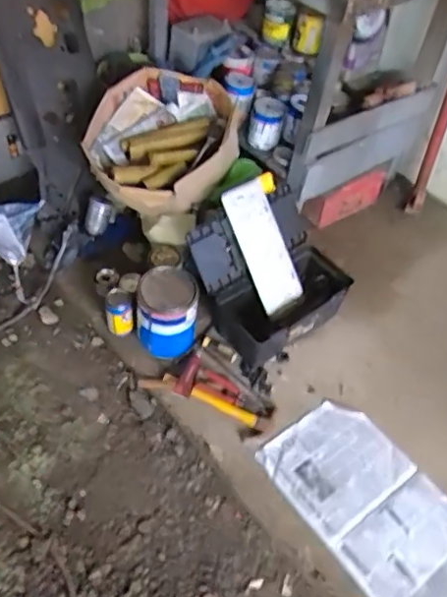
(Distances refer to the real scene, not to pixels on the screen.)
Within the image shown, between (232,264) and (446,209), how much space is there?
904 millimetres

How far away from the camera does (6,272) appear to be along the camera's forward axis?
1855 mm

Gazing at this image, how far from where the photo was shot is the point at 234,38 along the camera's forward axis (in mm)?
2151

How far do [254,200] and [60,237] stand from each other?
2.194 feet

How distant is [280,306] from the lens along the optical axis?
1656 mm

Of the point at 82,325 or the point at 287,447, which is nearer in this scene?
the point at 287,447

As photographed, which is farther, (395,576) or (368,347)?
(368,347)

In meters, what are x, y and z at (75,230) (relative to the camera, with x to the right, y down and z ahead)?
(-0.518, -0.237, 1.954)

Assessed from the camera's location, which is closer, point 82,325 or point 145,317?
point 145,317

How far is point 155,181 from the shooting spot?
166.1 cm

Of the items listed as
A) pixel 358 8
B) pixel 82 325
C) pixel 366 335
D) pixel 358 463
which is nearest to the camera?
pixel 358 8

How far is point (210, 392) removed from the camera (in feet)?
5.211

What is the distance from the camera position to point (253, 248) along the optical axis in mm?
1661

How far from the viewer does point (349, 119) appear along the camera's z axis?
5.581 ft

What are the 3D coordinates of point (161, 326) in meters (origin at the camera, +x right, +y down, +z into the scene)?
(-0.169, 0.075, 1.541)

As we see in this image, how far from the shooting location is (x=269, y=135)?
73.91 inches

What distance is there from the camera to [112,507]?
4.735 ft

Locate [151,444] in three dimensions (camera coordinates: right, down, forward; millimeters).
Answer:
(-195, 393, 1540)

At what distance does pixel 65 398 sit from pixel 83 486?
257 mm

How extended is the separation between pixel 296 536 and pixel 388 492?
25.3 centimetres

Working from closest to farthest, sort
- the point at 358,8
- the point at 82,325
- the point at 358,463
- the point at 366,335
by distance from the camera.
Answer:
the point at 358,8 → the point at 358,463 → the point at 366,335 → the point at 82,325

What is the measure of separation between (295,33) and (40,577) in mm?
1826

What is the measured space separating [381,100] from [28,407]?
1.410 meters
